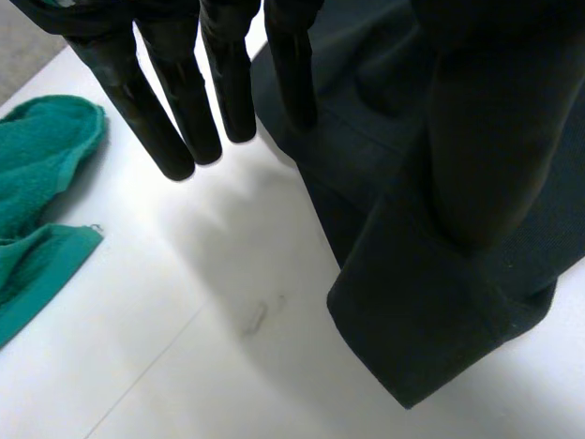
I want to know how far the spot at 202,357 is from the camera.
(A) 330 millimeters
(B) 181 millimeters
B
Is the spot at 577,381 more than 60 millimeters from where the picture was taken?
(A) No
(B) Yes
B
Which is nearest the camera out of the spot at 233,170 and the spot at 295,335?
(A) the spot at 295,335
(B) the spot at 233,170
A
